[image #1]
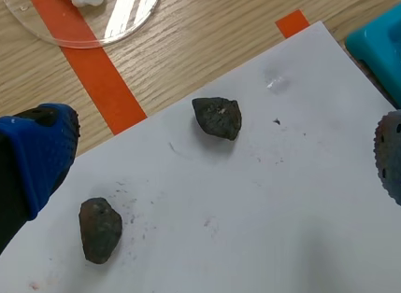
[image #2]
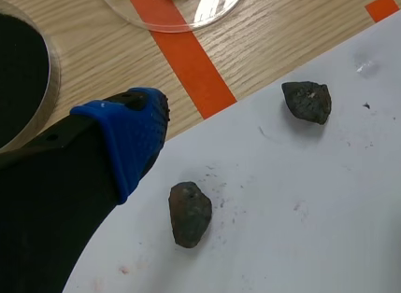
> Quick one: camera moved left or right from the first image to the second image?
left
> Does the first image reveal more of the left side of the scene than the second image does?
no
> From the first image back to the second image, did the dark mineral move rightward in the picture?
yes
